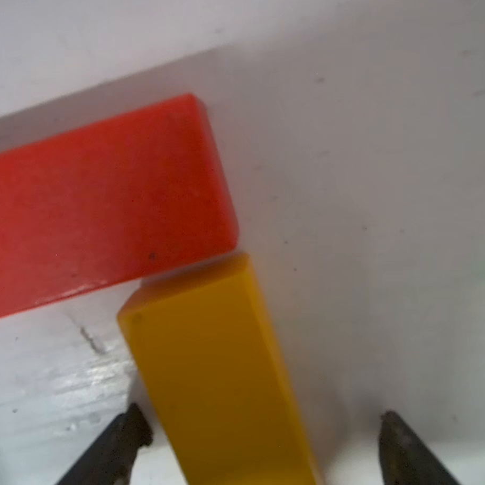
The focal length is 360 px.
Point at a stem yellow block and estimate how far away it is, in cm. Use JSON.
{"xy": [195, 327], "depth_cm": 7.3}
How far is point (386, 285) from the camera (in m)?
0.087
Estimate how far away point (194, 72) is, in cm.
7.5
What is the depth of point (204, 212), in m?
0.069
